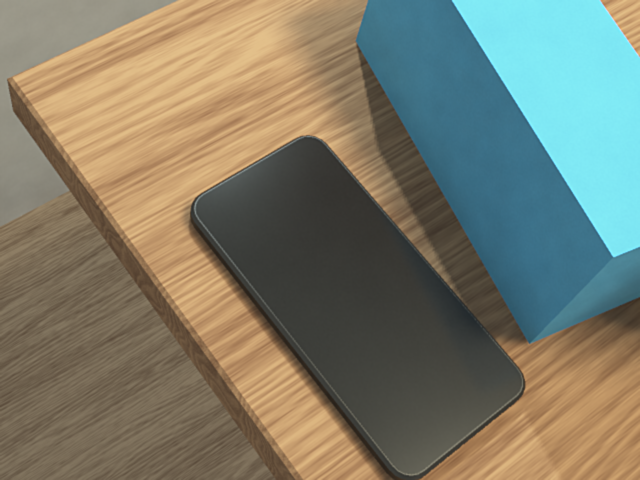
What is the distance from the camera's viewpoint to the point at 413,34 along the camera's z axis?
1.417 feet

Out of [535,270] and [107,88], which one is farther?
[107,88]

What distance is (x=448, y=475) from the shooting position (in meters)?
0.40

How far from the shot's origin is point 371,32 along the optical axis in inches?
18.43

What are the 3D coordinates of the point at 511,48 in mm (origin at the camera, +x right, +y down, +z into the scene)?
(75, -75, 388)

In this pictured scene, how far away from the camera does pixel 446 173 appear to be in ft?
1.46

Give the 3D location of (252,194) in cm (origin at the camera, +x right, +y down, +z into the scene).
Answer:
(-2.9, -2.0, 42.9)

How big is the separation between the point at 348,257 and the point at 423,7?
0.11 meters

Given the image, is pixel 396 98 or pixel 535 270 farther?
pixel 396 98

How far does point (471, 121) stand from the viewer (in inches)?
16.18

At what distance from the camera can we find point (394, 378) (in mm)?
401

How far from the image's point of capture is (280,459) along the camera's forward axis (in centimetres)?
39.0

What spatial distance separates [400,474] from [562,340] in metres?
0.10

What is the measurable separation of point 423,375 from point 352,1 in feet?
0.66

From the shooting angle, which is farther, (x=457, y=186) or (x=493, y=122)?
(x=457, y=186)

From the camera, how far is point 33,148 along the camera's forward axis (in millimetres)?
1154

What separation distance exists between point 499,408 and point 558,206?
0.09 meters
